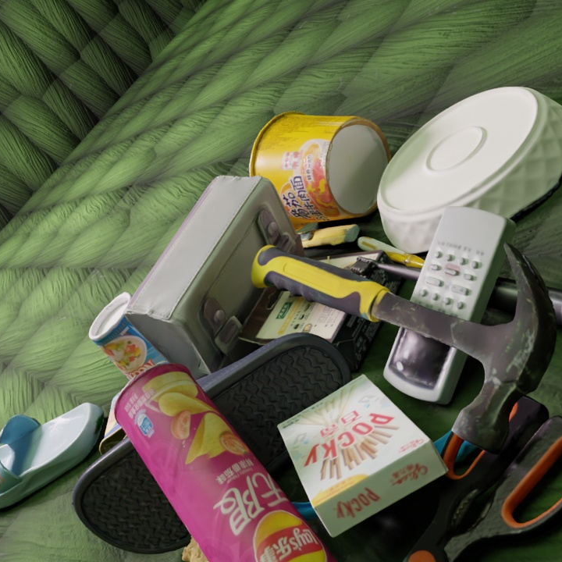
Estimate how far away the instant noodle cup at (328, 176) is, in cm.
81.9
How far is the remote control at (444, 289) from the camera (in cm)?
54.2
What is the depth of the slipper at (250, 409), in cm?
63.4
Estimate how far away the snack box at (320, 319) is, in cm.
69.1
